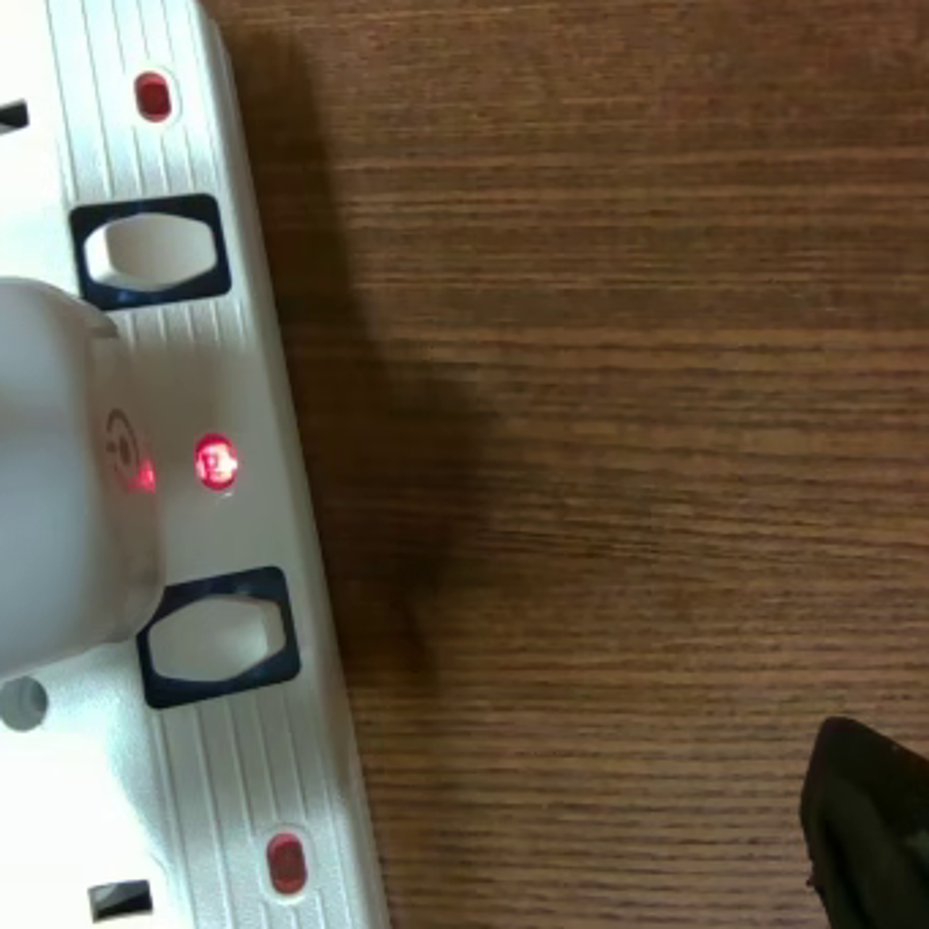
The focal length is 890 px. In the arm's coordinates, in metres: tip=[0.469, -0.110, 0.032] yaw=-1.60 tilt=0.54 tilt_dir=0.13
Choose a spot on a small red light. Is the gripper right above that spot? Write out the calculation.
Small red light: at (216, 456)
Where the gripper would land: (404, 692)
Error right in the picture ≈ -0.024 m
Error up in the picture ≈ 0.034 m
Picture right, in the arm's axes = (cos(yaw), sin(yaw)) = (cos(-1.60), sin(-1.60)) = (-0.029, -1.000)
Picture up, in the arm's axes = (-sin(yaw), cos(yaw)) = (1.000, -0.029)
Move = error right · picture right + error up · picture up = -0.024 · (-0.029, -1.000) + 0.034 · (1.000, -0.029) = (0.035, 0.023) m
Target = tip + move = (0.469, -0.110) + (0.035, 0.023) = (0.504, -0.087) m
Distance to move = √(0.035² + 0.023²) = 0.042 m
Lined up (within 0.02 m)? 0.042 ≥ 0.02, so no
